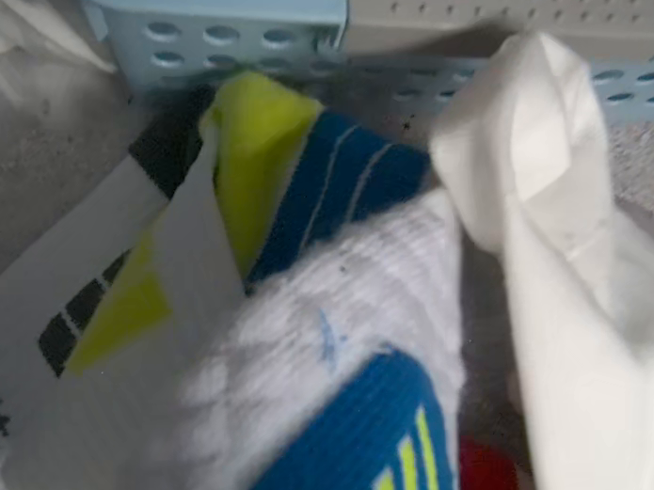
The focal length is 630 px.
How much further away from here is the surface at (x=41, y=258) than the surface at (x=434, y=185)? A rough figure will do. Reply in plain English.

Close to 6 cm.

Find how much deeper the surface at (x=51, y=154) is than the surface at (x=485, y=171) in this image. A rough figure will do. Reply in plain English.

Close to 8 cm.

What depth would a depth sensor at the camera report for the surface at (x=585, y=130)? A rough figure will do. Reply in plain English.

The depth is 13 cm.

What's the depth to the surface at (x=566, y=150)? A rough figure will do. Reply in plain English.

Around 13 cm.

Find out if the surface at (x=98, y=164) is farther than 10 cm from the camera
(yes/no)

Yes

